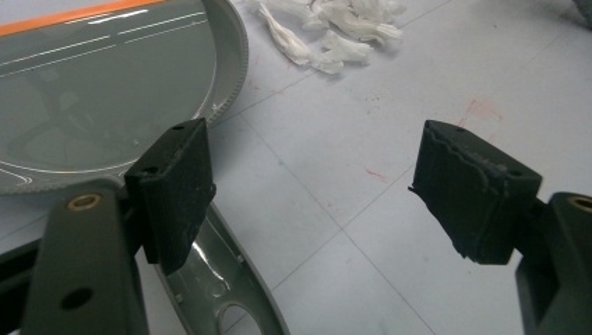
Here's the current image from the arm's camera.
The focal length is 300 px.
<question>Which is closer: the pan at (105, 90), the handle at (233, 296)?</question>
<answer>handle</answer>
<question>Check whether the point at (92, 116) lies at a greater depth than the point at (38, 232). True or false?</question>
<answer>True.</answer>
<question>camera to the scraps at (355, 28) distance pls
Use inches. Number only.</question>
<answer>9.0</answer>
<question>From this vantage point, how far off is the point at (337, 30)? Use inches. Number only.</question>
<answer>9.3</answer>
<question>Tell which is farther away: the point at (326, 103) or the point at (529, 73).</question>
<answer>point at (529, 73)</answer>
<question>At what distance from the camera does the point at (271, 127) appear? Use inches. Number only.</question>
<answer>7.2</answer>
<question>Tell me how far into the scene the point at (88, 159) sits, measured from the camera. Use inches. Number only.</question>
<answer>6.1</answer>
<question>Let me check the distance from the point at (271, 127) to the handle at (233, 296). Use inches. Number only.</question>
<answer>3.8</answer>
